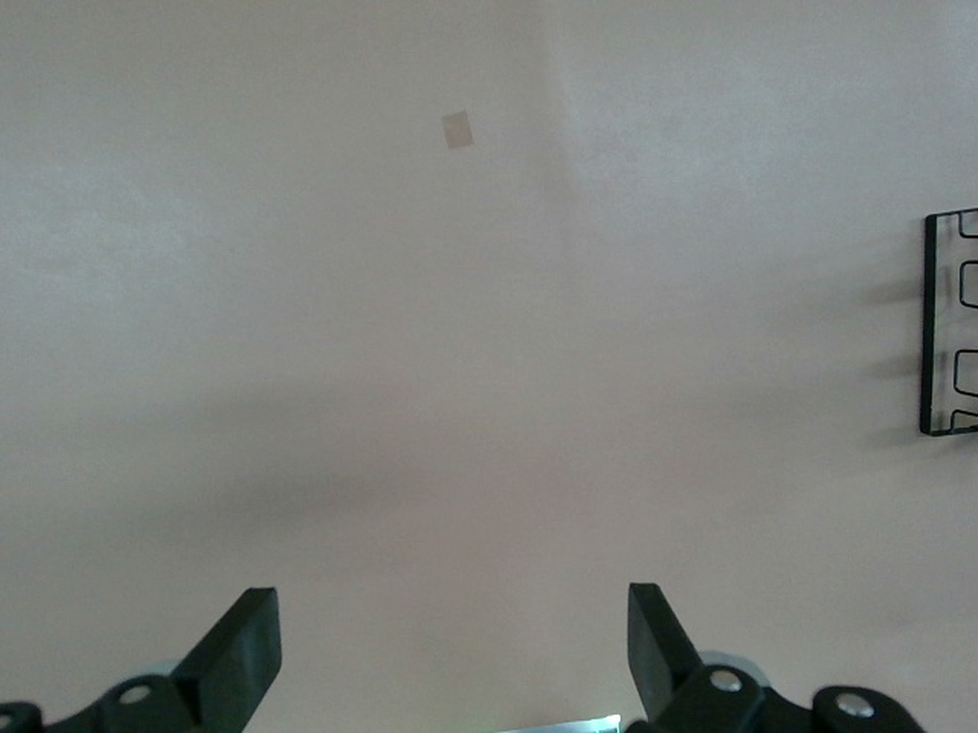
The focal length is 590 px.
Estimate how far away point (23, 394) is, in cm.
56.4
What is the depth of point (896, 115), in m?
0.556
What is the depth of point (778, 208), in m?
0.567
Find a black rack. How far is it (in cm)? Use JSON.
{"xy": [949, 232], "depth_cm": 57.9}
